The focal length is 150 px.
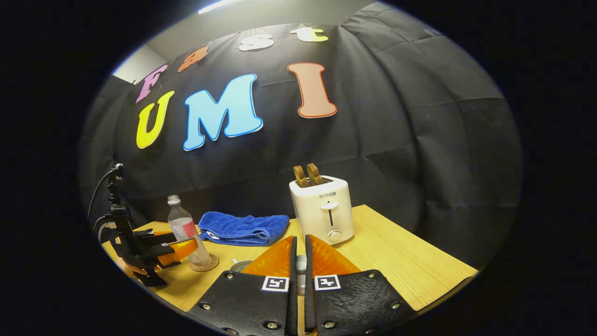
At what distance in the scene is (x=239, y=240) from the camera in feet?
1.145

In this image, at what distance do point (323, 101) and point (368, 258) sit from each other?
1.925 ft

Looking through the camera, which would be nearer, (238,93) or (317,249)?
(317,249)

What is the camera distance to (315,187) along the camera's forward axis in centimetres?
30.2

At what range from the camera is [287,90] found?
494mm

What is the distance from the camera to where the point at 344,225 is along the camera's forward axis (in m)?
0.289

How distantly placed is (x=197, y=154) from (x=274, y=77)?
46.8 centimetres

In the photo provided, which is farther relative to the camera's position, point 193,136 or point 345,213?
point 193,136

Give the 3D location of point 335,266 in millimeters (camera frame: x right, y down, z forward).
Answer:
(25, 72, 79)

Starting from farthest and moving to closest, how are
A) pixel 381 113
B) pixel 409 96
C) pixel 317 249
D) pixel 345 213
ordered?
1. pixel 381 113
2. pixel 409 96
3. pixel 345 213
4. pixel 317 249

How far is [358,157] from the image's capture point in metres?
0.533

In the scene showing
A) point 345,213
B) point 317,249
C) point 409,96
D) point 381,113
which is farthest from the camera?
point 381,113

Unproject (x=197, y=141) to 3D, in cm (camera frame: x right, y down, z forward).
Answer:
(-39.5, -13.4, 47.0)

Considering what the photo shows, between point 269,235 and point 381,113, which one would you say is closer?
point 269,235

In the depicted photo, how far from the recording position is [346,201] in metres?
0.290

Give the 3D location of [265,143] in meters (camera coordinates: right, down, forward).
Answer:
(-0.115, -0.113, 0.502)

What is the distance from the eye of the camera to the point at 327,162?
1.746 ft

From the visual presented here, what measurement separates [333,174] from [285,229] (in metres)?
0.277

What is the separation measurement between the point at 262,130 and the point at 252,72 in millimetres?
326

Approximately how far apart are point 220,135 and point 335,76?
21.81 inches

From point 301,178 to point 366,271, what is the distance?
1.024 feet

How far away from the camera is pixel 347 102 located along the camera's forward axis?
522mm

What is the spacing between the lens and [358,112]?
520mm
